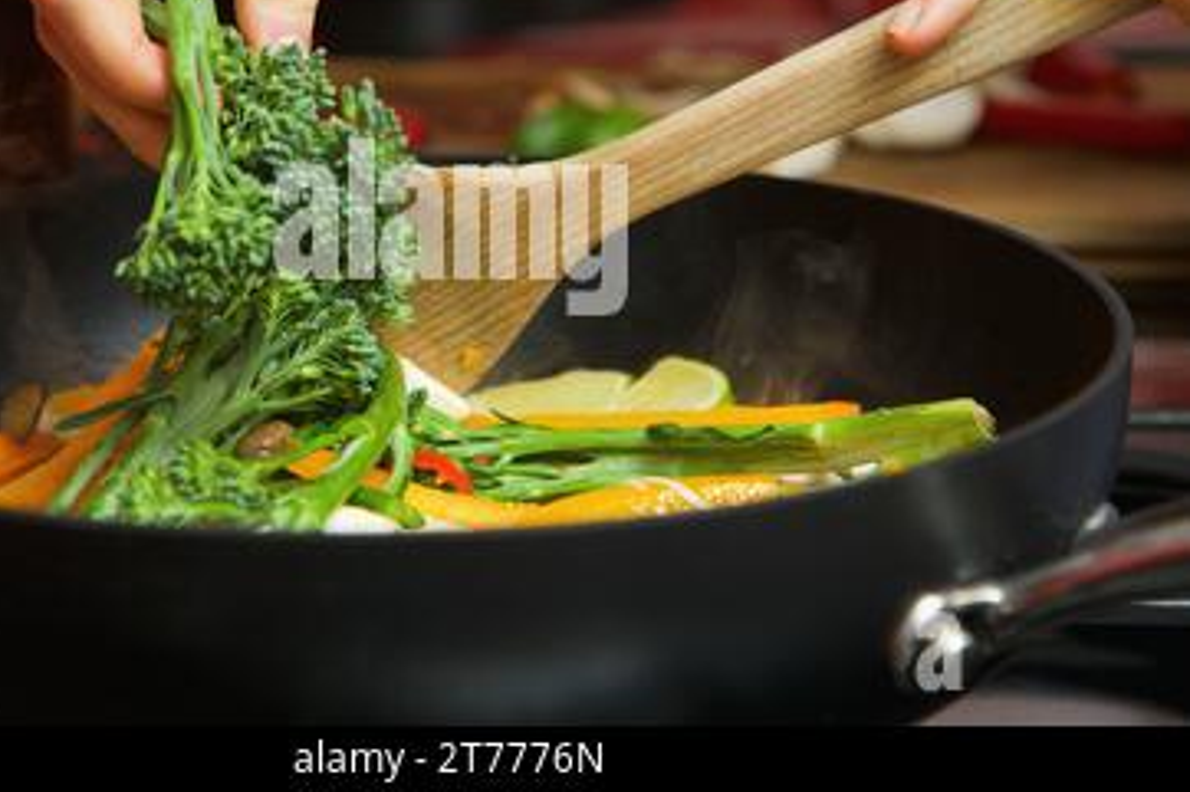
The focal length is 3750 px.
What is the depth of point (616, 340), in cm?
91.3
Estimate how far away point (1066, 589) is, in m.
0.688
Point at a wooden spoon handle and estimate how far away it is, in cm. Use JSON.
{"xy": [879, 73], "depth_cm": 81.8}
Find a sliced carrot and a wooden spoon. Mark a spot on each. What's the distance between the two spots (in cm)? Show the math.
Sliced carrot: at (678, 415), depth ≈ 83.9 cm
Wooden spoon: at (724, 146), depth ≈ 82.9 cm
Gap across the image ≈ 6.1 cm
Depth gap = 83.9 − 82.9 = 1.0 cm
Distance = √(gap across the image² + depth gap²) = √(6.1² + 1.0²) = 6.2 cm
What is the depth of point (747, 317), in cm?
89.7
